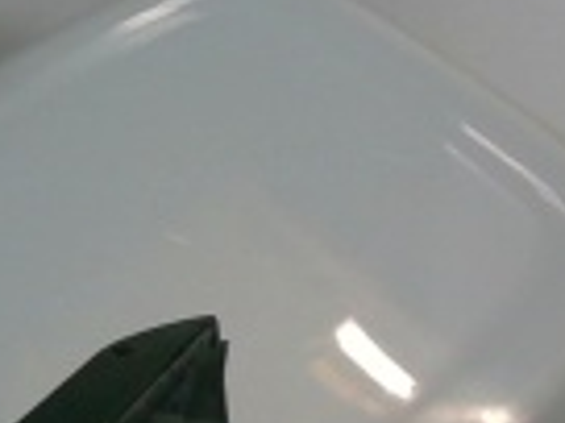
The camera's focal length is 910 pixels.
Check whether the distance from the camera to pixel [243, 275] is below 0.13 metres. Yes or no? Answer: no
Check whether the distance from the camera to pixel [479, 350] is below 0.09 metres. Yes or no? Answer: no
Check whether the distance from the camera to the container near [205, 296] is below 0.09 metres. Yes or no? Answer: no
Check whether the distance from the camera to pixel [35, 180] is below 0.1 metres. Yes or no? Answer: no
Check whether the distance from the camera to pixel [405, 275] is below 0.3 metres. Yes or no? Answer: yes
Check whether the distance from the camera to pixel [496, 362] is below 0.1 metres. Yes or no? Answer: no
